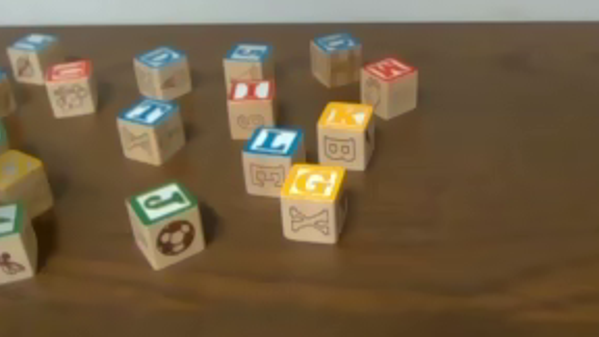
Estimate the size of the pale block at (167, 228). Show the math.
Actual size ≈ 3.9 cm
Endpoints: (154, 191), (180, 261)
Size in pixels = √((180 − 154)² + (261 − 191)²) = 75 px
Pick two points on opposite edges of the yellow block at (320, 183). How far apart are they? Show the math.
Actual size ≈ 2.9 cm
Endpoints: (286, 180), (340, 185)
Size in pixels = √((340 − 286)² + (185 − 180)²) = 54 px
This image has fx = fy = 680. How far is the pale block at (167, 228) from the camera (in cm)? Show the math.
Distance = focal length × actual size ÷ size in pixels = 680 × 3.9 ÷ 75 = 35.4 cm
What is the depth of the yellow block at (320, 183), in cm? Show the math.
Distance = focal length × actual size ÷ size in pixels = 680 × 2.9 ÷ 54 = 36.5 cm
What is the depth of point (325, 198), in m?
0.348
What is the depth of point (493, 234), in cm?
36.3
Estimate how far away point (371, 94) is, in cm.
47.1
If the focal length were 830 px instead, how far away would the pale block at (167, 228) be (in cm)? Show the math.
Distance = focal length × actual size ÷ size in pixels = 830 × 3.9 ÷ 75 = 43.2 cm
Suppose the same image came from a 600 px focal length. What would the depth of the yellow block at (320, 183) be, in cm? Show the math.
Distance = focal length × actual size ÷ size in pixels = 600 × 2.9 ÷ 54 = 32.2 cm
